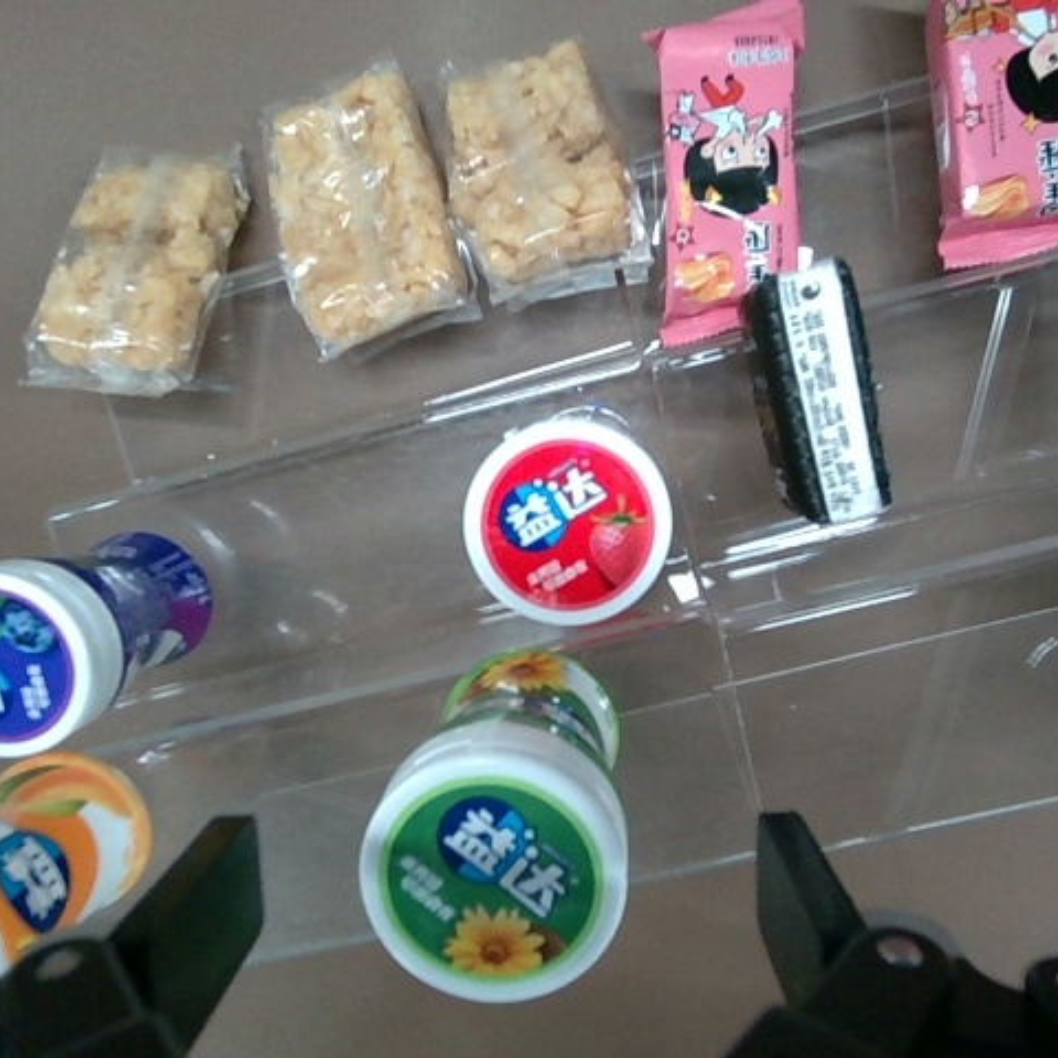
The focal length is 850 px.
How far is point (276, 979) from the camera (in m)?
0.433
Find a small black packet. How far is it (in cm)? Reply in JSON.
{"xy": [812, 375], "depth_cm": 23.9}
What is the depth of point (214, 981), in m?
0.122
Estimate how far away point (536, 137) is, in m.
0.335
